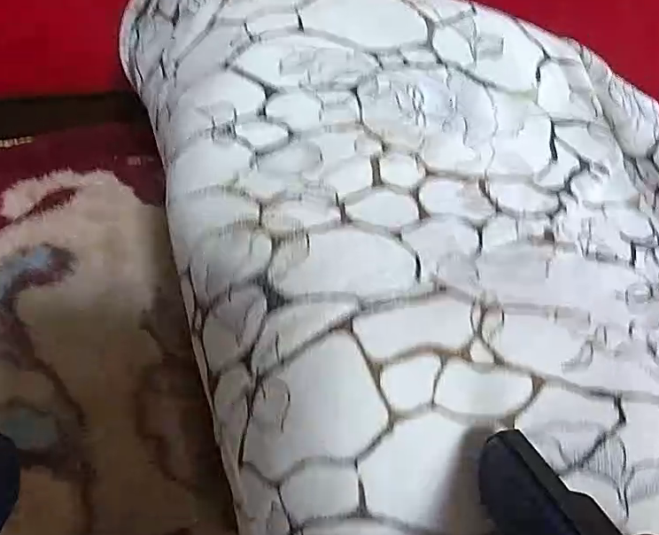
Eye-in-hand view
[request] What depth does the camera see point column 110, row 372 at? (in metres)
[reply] Depth: 0.179 m.
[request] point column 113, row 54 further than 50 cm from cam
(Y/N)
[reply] N
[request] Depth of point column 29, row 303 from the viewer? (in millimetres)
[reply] It's 190 mm away.
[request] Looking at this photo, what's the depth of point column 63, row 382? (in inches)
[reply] Roughly 6.8 in from the viewpoint.
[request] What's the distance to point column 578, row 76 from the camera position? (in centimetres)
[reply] That's 21.6 cm.
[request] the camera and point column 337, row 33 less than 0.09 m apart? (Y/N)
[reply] N
